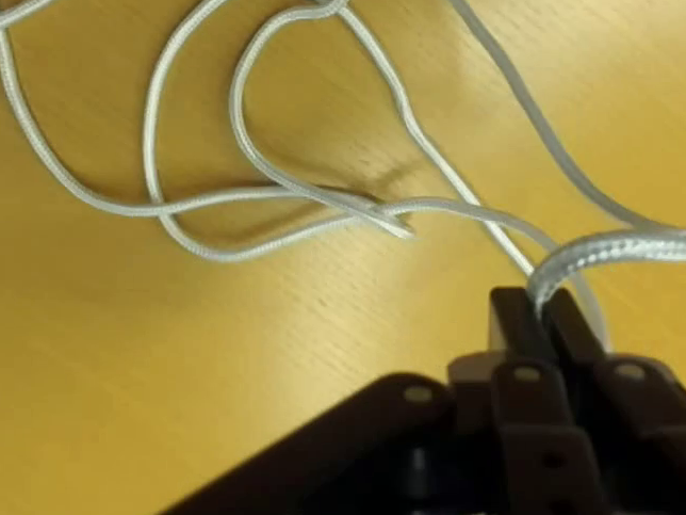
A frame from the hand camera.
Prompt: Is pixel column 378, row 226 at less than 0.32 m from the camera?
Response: No

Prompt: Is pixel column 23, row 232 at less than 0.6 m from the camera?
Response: Yes

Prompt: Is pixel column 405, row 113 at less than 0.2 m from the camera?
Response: No

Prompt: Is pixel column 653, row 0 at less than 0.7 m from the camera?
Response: Yes

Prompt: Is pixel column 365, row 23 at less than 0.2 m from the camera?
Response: No

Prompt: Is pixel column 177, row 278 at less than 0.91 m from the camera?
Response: Yes

